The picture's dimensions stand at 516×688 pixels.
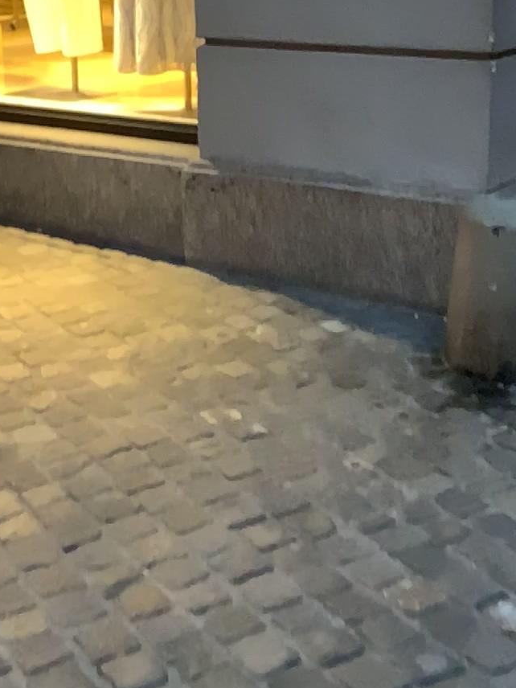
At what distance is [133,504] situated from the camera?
2.74 m

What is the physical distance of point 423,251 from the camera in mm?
3737

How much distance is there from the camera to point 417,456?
9.73ft

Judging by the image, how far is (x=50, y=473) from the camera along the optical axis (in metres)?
2.85

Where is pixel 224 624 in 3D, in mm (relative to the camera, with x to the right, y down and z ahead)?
(-58, 489, 2350)

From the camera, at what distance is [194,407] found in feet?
10.4

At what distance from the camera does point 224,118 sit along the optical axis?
4038mm

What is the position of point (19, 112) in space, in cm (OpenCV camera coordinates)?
(-89, -86, 473)

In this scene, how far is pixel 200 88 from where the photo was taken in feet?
13.3

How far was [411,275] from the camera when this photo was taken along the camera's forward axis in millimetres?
3771

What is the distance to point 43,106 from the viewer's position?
471 centimetres
